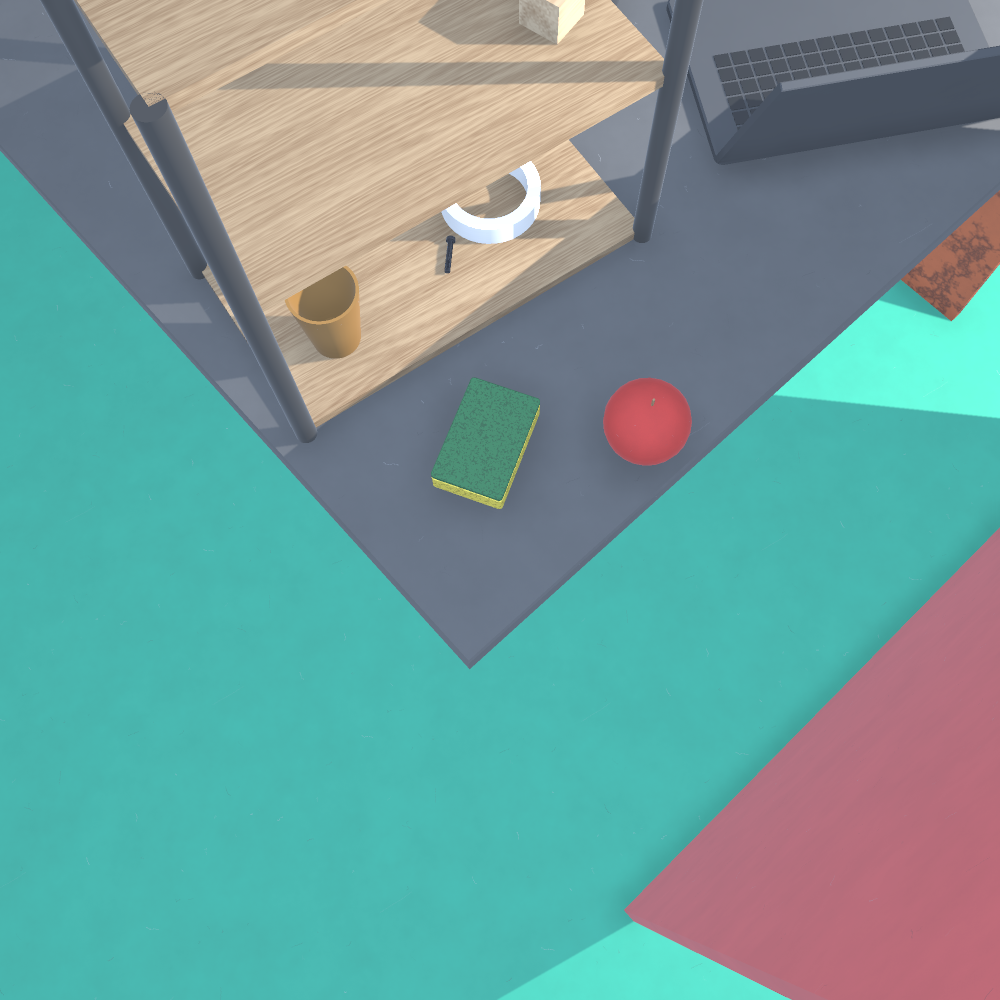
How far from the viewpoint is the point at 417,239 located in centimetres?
101.9

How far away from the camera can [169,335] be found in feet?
3.319

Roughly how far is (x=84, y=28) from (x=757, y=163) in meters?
0.654

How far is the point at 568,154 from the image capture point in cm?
105.1

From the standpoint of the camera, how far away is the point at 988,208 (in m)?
1.511

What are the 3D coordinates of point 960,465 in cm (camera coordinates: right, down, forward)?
(74.4, -5.6, 164.8)

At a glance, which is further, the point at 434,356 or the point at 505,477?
the point at 434,356

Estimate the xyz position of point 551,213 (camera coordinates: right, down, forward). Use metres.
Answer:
(0.052, -0.288, 1.027)

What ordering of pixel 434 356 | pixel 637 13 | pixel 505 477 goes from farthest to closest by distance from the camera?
pixel 637 13 > pixel 434 356 > pixel 505 477

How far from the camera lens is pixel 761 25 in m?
1.103

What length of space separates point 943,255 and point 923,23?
61.7 centimetres

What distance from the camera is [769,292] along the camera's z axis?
100.6 cm

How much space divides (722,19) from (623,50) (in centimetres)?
35.2

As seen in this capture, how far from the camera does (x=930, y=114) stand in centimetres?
101.1

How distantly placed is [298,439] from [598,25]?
17.48 inches

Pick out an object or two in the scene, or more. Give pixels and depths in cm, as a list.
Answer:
- cup [329,306]: 97.2 cm
- sponge [486,442]: 92.5 cm

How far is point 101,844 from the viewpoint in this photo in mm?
1470

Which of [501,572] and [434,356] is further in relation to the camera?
[434,356]
